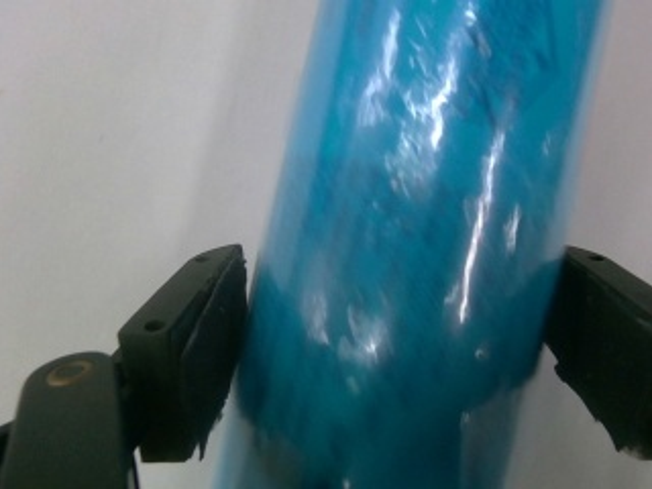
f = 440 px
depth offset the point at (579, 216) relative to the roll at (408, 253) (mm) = 61
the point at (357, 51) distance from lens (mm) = 67
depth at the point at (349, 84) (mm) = 67
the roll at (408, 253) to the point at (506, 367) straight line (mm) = 24
